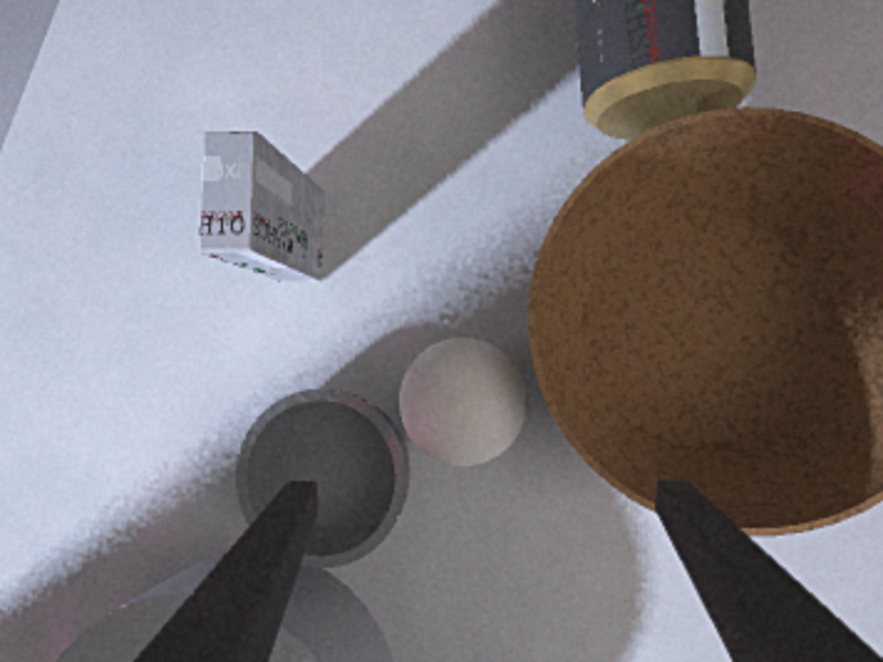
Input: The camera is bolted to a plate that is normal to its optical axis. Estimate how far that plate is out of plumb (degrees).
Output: 81°.
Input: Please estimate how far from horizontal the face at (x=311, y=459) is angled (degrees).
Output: 0°.
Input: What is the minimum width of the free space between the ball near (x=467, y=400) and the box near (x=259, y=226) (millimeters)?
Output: 51 millimetres.
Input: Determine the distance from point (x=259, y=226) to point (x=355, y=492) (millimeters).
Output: 103 millimetres.
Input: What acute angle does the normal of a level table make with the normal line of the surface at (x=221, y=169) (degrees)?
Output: 0°.
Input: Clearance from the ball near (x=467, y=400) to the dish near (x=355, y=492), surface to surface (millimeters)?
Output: 5 millimetres.
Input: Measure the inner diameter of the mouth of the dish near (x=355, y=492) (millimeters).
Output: 53 millimetres.
